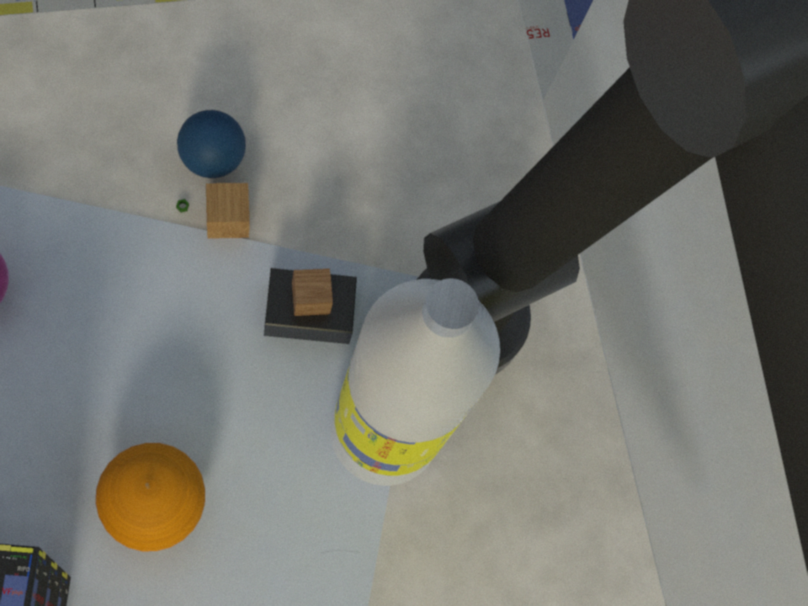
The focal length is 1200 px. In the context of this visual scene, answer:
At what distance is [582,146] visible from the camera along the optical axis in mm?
616

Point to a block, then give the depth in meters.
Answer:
[310,324], 0.952 meters

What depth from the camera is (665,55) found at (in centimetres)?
48.7

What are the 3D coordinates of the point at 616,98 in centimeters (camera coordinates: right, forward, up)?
(10.1, 57.0, 9.7)

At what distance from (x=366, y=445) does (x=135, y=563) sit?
20.6cm

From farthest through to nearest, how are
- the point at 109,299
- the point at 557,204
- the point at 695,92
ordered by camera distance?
the point at 109,299
the point at 557,204
the point at 695,92

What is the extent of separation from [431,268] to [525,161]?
23.0 centimetres

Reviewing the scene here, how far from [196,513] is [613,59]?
2.035 ft

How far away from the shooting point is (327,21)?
3.555ft

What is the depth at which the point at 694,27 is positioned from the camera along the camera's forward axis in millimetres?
461

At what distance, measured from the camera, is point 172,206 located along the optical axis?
1.004 metres

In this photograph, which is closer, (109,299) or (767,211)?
(767,211)

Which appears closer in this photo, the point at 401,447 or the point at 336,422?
the point at 401,447

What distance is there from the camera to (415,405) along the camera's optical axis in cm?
72.7

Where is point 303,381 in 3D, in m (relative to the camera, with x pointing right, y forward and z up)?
(-0.081, 0.968, -0.063)

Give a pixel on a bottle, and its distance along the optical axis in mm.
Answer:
(412,379), 714 mm

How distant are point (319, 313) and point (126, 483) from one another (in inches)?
8.01

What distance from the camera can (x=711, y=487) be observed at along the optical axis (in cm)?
109.4

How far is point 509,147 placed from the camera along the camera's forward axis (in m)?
1.066
